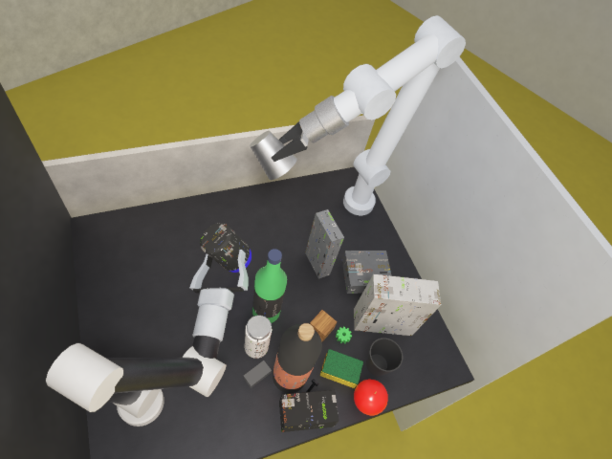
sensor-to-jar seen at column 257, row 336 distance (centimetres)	101.2
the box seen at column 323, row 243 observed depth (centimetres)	116.4
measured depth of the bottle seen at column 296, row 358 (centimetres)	89.2
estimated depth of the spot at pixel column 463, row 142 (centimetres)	118.8
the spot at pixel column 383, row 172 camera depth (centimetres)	127.7
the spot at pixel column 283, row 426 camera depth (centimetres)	99.6
